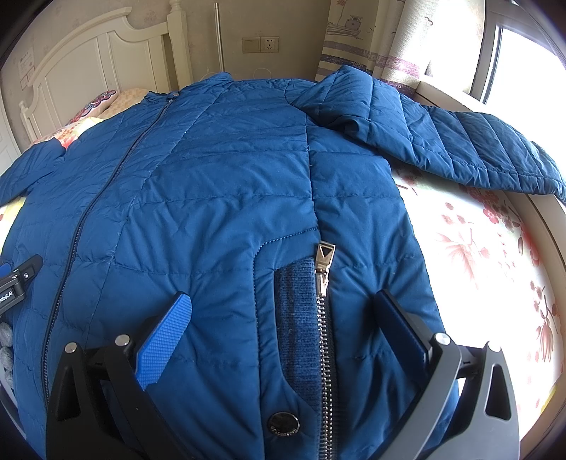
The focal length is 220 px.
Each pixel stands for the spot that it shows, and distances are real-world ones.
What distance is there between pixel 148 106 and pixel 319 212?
1.294 feet

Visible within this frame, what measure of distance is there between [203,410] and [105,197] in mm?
191

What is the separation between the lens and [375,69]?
352 mm

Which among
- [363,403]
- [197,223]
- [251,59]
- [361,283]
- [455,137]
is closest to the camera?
[363,403]

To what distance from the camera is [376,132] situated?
0.582 feet

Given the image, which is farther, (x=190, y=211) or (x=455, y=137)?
(x=455, y=137)

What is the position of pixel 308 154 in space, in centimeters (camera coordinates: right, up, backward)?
(2.2, 6.5, -17.2)

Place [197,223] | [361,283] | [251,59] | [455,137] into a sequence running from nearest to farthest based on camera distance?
[361,283]
[197,223]
[455,137]
[251,59]

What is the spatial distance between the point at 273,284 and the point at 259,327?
2.4 centimetres

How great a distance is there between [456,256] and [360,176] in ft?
0.370

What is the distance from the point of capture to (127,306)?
0.322ft

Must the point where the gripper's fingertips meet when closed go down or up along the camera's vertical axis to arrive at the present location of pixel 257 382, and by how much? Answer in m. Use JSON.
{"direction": "down", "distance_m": 0.031}

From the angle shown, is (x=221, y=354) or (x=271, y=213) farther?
(x=271, y=213)

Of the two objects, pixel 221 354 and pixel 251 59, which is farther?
pixel 251 59

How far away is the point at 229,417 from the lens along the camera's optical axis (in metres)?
0.069

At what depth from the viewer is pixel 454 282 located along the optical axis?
131 millimetres

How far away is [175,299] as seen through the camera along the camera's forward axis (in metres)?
0.093

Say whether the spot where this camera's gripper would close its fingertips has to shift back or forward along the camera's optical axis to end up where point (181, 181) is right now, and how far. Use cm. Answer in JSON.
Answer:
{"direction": "forward", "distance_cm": 2.7}

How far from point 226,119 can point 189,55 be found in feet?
3.204

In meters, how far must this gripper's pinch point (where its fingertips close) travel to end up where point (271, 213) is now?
0.050

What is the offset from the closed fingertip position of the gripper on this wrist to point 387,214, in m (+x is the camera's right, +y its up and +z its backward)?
(0.072, 0.049, -0.009)

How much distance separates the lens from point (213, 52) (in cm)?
75.1

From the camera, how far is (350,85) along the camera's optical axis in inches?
8.44

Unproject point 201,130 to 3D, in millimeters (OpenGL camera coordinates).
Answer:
(-91, 117, -217)

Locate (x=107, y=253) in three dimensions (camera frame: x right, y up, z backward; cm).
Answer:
(-12.3, -1.4, -11.8)

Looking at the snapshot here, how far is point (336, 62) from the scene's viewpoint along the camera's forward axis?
1.975 feet

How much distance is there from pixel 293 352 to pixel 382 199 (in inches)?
4.69
